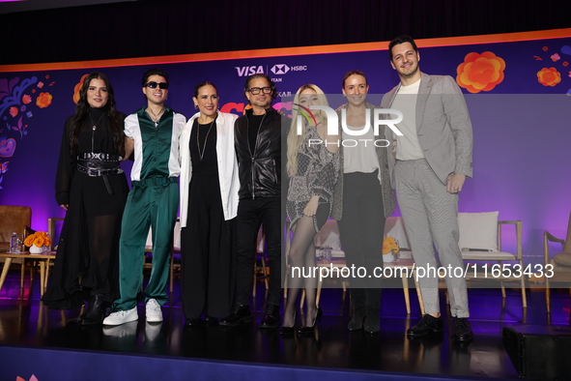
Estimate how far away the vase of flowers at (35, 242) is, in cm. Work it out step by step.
Edge pixels: (23, 243), (51, 243)
True size ≈ 27.1 cm
Apparent size = 51 - 23 = 28 px
Focal length ≈ 500 px
Distance = focal length × true size / apparent size = 500 × 27.1 / 28 = 483.9 cm
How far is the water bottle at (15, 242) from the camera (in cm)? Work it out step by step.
Edge pixels: (15, 232), (14, 253)
True size ≈ 22.0 cm
Apparent size = √((15 - 14)² + (253 - 232)²) = 21 px
Distance = focal length × true size / apparent size = 500 × 22.0 / 21 = 523.8 cm
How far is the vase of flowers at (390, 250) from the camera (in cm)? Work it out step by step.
Edge pixels: (390, 236), (390, 262)
True size ≈ 22.1 cm
Apparent size = 262 - 236 = 26 px
Distance = focal length × true size / apparent size = 500 × 22.1 / 26 = 425.0 cm
